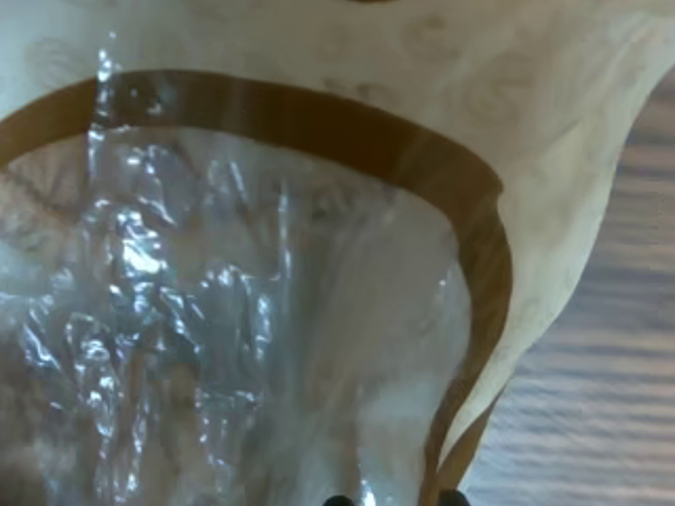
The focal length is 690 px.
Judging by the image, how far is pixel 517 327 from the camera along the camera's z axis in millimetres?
100

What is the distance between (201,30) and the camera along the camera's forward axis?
0.306 ft

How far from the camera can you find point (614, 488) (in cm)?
10.9

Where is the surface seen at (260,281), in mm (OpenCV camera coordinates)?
(-11, 4, 103)

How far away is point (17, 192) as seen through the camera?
10.4cm

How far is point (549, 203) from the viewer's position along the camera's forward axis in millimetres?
93

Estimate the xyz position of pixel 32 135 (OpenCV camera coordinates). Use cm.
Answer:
(-4.3, -1.6, 10.1)

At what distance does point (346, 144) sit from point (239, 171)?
0.052ft

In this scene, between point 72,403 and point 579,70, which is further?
point 72,403

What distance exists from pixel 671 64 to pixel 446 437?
0.063m

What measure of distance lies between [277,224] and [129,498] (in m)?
0.057

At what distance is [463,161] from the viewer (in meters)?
0.095

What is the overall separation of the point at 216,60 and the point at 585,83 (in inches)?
1.92

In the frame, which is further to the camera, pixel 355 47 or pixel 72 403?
pixel 72 403

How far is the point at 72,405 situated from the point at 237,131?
5.5 centimetres

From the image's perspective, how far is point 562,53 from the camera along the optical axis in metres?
0.087

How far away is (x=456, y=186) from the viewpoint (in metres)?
0.096

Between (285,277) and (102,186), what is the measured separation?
0.029m

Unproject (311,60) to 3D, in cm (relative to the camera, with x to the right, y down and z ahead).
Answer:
(-0.3, -2.6, 9.3)

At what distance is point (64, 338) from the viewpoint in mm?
112
